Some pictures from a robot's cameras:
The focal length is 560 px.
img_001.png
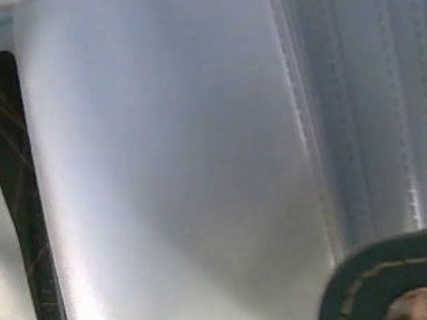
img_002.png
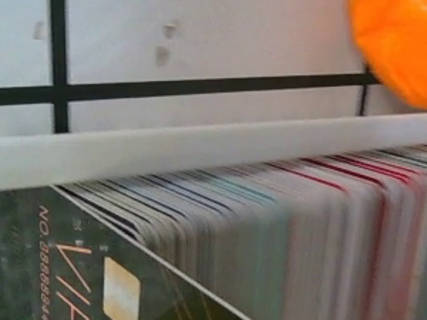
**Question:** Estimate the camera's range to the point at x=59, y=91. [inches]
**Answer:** 5.0 in

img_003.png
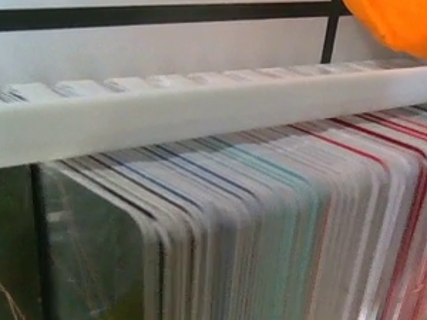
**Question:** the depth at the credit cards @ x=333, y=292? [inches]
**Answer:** 3.6 in

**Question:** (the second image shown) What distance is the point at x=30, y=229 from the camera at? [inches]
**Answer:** 4.1 in

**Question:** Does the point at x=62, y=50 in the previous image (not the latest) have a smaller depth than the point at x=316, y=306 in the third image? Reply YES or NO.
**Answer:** NO

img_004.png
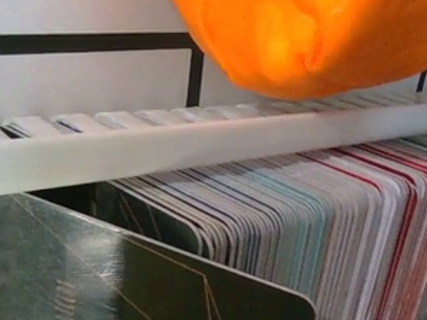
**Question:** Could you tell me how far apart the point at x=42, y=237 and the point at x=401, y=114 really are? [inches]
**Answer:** 3.3 in

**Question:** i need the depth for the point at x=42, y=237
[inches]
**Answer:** 3.3 in

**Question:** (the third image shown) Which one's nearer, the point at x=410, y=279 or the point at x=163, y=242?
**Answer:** the point at x=163, y=242

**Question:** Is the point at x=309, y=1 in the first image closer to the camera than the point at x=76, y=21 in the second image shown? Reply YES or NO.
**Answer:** YES

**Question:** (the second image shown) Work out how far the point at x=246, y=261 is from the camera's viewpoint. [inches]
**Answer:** 3.7 in

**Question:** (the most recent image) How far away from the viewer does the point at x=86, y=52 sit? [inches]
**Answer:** 4.7 in

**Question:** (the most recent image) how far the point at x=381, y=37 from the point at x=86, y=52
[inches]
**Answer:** 2.4 in

